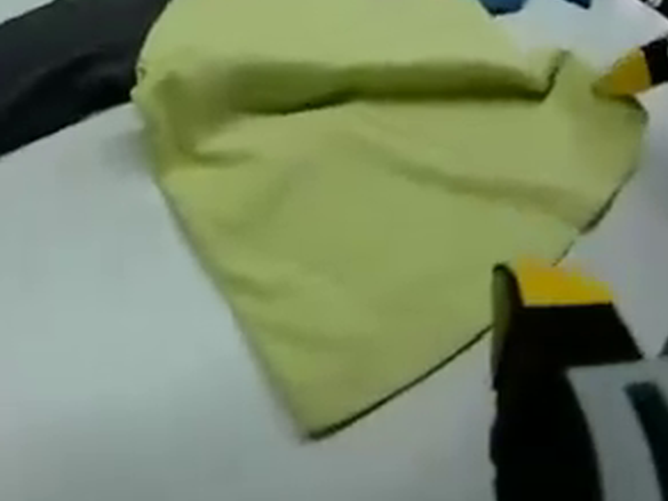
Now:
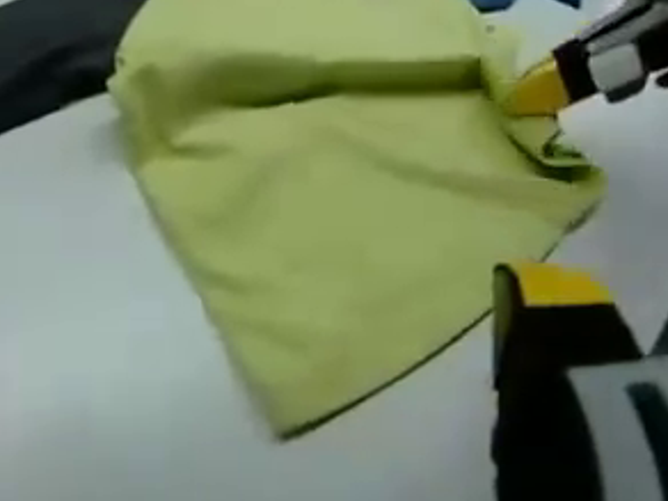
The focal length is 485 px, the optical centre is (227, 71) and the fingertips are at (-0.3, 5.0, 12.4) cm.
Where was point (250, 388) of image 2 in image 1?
[276, 390]
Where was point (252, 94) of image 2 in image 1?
[275, 102]
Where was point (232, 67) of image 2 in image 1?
[253, 74]
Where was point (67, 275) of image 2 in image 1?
[94, 285]
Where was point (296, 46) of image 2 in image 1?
[314, 53]
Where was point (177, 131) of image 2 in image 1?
[201, 140]
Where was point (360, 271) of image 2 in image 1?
[382, 273]
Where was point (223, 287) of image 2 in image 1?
[248, 292]
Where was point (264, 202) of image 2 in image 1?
[287, 208]
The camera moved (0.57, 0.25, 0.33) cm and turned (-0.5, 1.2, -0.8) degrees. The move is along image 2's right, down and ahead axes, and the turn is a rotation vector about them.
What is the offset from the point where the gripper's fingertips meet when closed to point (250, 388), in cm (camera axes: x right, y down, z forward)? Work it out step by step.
Same point in image 1: (276, 390)
Lens distortion: too large to triangulate
Depth by eye ≈ 15.0 cm
Right of the camera ≈ 0.9 cm
Down from the camera ≈ 11.7 cm
From the fingertips = (right, down, depth) − fingertips = (0.9, 11.7, 15.0) − (-0.3, 5.0, 12.4) = (1.2, 6.7, 2.6) cm
If I closed now, would that point be between the fingertips? no
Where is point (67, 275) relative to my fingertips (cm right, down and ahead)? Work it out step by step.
Same point in image 1: (94, 285)
Lens distortion: too large to triangulate
Depth by eye ≈ 18.2 cm
Right of the camera ≈ -6.7 cm
Down from the camera ≈ 8.6 cm
From the fingertips = (right, down, depth) − fingertips = (-6.7, 8.6, 18.2) − (-0.3, 5.0, 12.4) = (-6.4, 3.6, 5.8) cm
If I closed now, would that point be between the fingertips? no
